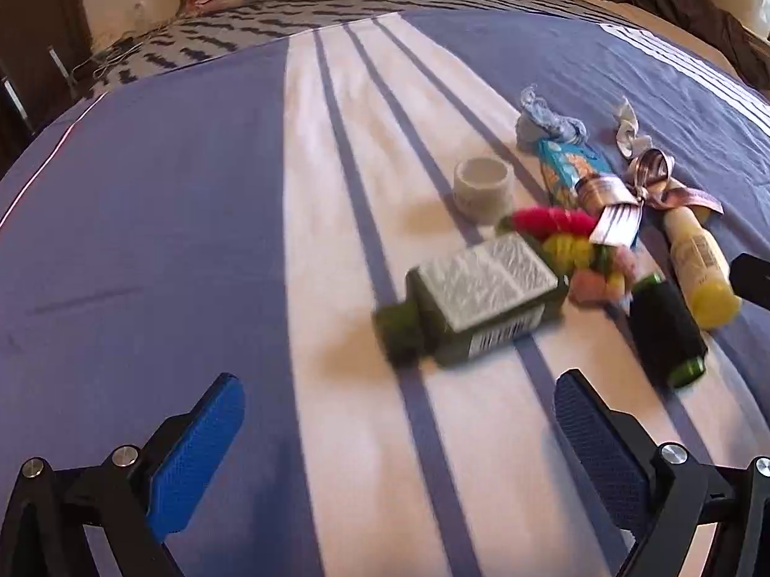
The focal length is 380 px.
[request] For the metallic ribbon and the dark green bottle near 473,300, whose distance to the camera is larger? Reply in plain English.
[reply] Of the metallic ribbon and the dark green bottle near 473,300, the one farther from the camera is the metallic ribbon.
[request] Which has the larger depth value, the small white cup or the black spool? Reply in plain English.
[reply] Ranking the small white cup and the black spool by depth, the farther comes out as the small white cup.
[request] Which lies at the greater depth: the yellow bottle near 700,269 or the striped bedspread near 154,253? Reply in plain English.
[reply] Of the yellow bottle near 700,269 and the striped bedspread, the more remote from the camera is the striped bedspread.
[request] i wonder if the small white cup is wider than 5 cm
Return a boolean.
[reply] false
